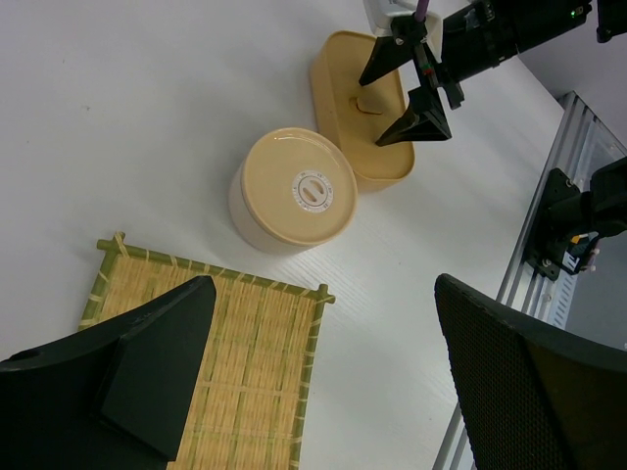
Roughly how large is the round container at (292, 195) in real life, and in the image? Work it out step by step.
Actual span ≈ 12.6 cm
Opposite edges: (230, 210), (351, 169)
Span in the image = √((351 - 230)² + (210 - 169)²) = 128 px
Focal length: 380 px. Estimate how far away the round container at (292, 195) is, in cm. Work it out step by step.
Depth = focal length × actual span / span in the image = 380 × 12.6 / 128 = 37.4 cm
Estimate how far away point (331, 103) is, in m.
0.43
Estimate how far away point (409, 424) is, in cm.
42.8
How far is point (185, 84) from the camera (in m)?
0.41
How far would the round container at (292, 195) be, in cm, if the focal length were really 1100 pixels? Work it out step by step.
Depth = focal length × actual span / span in the image = 1100 × 12.6 / 128 = 108.3 cm
